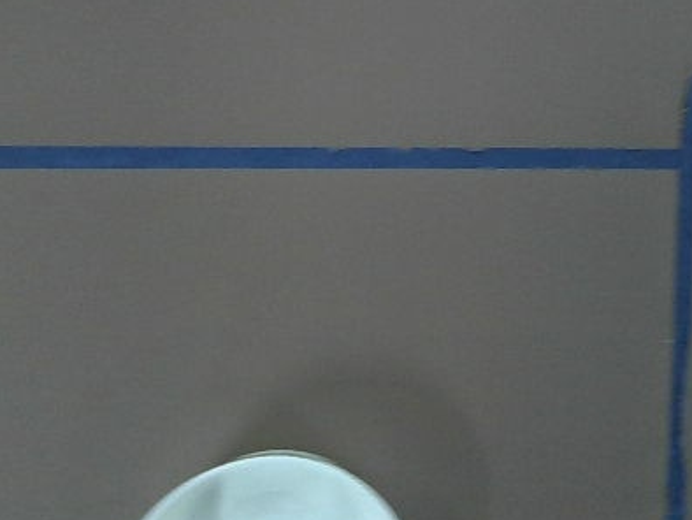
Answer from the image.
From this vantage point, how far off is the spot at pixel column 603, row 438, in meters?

0.380 meters

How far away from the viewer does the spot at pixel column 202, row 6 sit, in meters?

0.363 meters

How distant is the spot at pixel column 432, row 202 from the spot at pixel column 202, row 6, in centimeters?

13.6 centimeters

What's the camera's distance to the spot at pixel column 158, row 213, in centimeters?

36.9 centimeters

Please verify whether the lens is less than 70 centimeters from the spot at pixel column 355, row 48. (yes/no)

yes

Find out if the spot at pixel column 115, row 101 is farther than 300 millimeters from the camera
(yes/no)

yes

